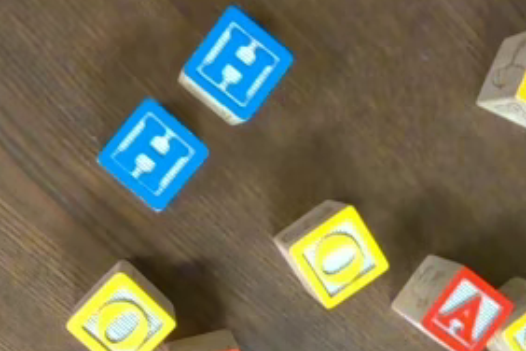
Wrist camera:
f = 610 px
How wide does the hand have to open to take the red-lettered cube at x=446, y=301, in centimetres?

Just about 4.0 cm.

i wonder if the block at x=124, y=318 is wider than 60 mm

No

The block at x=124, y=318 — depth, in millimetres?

It's 229 mm away.

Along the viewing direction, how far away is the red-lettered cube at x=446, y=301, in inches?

Looks like 9.6 in.

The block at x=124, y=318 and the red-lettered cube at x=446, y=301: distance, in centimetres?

It's about 12.8 cm.

